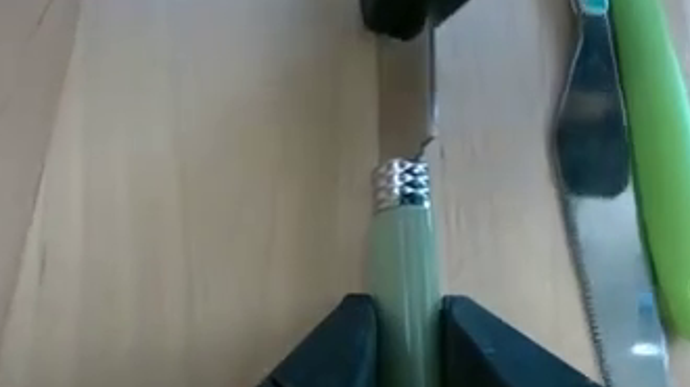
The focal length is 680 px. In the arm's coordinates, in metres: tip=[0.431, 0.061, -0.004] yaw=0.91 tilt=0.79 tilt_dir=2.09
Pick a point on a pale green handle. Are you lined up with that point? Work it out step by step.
Pale green handle: at (402, 277)
Where the gripper would land if it went straight down: (403, 325)
Offset right in the picture ≈ -0.005 m
Offset up in the picture ≈ 0.005 m
Picture right, in the arm's axes = (cos(yaw), sin(yaw)) = (cos(0.91), sin(0.91)) = (0.614, 0.790)
Picture up, in the arm's axes = (-sin(yaw), cos(yaw)) = (-0.790, 0.614)
Move = offset right × picture right + offset up × picture up = -0.005 × (0.614, 0.790) + 0.005 × (-0.790, 0.614) = (-0.007, -0.001) m
New position = tip + move = (0.431, 0.061) + (-0.007, -0.001) = (0.424, 0.060) m
Length of the move = √((-0.007)² + (-0.001)²) = 0.007 m
Lined up (within 0.02 m)? 0.007 < 0.02, so yes
